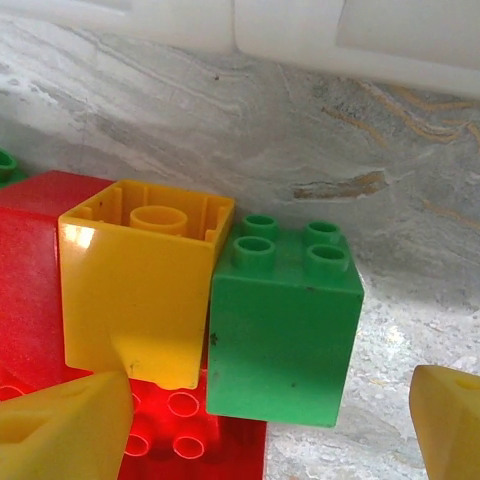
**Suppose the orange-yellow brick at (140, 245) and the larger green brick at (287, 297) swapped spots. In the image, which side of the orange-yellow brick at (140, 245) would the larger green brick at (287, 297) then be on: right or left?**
left

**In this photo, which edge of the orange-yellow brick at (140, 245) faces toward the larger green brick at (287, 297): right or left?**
right

